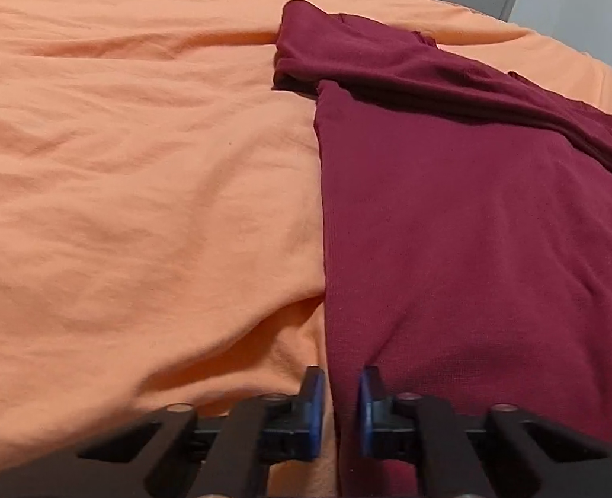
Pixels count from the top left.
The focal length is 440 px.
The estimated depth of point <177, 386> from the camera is 15.6 cm.
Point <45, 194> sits 19.1 cm from the camera.
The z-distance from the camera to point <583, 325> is 19.7 cm.
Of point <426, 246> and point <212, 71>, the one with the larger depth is point <212, 71>.
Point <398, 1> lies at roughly 65.4 cm from the camera.
